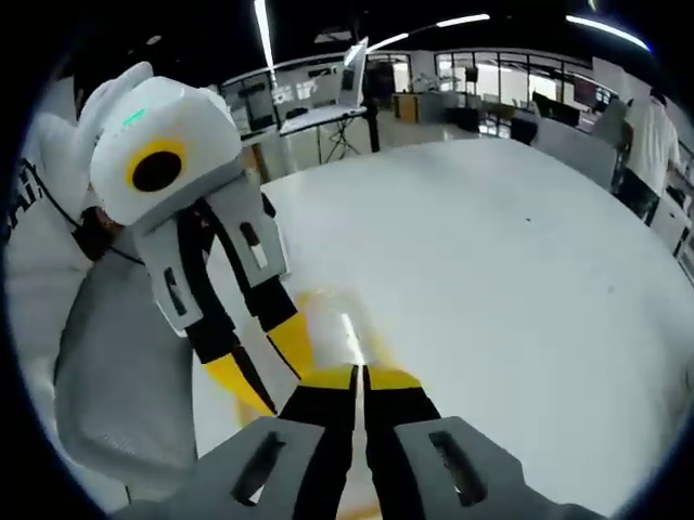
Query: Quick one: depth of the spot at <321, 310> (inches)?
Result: 10.5 inches.
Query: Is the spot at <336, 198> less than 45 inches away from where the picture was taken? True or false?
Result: True.
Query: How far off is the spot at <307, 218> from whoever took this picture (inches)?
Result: 16.7 inches.
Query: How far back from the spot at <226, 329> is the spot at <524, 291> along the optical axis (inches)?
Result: 5.2 inches.
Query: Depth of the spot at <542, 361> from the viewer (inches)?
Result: 6.6 inches.
